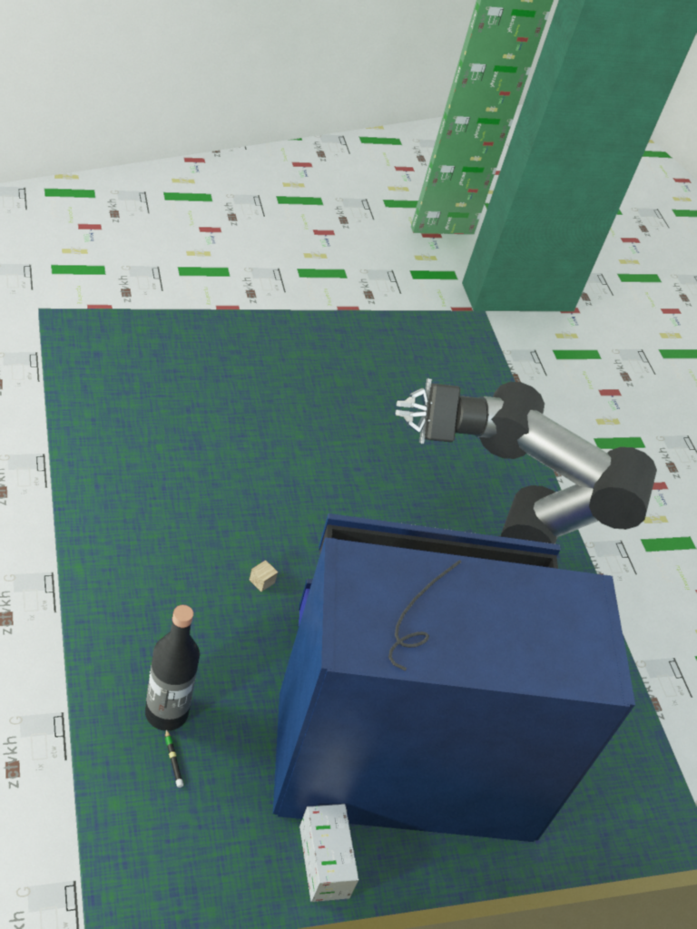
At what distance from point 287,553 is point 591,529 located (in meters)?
1.346

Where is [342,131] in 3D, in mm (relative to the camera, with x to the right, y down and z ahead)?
(-23, -1279, 4580)

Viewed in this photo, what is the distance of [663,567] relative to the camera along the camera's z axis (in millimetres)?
3396

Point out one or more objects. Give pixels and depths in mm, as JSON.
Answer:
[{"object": "pen", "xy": [173, 759], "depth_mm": 2018}, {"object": "bottle", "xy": [172, 674], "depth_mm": 1930}]

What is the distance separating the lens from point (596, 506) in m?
2.183

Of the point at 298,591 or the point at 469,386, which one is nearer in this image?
the point at 298,591

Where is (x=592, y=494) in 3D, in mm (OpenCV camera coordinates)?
(443, 55, 2173)

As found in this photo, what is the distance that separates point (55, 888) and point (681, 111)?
151.47 inches

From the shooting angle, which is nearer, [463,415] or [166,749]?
[166,749]

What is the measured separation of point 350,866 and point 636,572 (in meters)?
1.714

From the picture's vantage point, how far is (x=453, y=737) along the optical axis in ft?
5.902

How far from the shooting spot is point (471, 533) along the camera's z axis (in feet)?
6.777

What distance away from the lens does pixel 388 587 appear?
1789mm

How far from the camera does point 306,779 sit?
190.2 centimetres

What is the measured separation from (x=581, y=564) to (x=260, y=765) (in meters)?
0.843

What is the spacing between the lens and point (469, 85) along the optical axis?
3814 mm

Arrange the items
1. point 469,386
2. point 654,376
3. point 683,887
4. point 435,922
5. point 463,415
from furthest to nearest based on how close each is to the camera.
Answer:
point 654,376, point 469,386, point 463,415, point 683,887, point 435,922

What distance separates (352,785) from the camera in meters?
1.914
